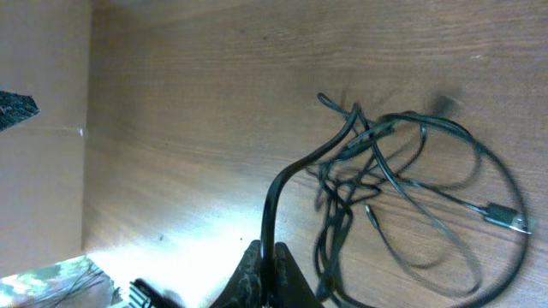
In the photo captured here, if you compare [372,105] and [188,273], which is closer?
[372,105]

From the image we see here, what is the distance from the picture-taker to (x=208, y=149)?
1.649 feet

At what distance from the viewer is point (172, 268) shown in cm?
57.6

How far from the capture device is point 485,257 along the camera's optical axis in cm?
26.3

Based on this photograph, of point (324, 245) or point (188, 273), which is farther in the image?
point (188, 273)

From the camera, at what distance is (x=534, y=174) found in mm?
241

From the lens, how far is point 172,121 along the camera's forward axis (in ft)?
1.867

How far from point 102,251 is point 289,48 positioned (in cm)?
76.8

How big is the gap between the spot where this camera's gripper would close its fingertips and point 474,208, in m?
0.263

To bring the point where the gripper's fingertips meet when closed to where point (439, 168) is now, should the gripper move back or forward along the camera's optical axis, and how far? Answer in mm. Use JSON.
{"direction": "forward", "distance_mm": 190}

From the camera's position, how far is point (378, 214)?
32.3 centimetres

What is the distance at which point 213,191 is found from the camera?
496 millimetres

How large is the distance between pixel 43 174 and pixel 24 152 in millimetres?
76

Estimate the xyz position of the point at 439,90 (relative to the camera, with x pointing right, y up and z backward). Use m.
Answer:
(0.173, 0.065, -0.284)

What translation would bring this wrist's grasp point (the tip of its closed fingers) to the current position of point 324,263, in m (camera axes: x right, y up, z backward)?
(0.070, -0.111, -0.271)

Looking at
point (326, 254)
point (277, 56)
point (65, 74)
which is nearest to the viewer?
point (326, 254)

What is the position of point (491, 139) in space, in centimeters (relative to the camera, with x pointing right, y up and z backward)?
(20.7, 1.3, -25.9)

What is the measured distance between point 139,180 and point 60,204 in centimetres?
36.7

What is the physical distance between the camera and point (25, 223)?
29.66 inches

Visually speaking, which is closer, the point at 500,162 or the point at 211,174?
the point at 500,162

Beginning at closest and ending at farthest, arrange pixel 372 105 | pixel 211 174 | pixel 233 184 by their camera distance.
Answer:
pixel 372 105
pixel 233 184
pixel 211 174

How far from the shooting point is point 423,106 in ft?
0.962

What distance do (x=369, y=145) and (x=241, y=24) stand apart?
0.286 meters

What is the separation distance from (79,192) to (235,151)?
673mm

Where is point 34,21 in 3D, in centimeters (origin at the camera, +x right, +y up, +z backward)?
(-61.4, 34.1, -71.4)

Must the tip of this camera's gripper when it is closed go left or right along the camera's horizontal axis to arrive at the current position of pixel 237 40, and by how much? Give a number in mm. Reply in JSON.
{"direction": "left", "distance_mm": 56}

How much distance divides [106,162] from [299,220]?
0.618 m
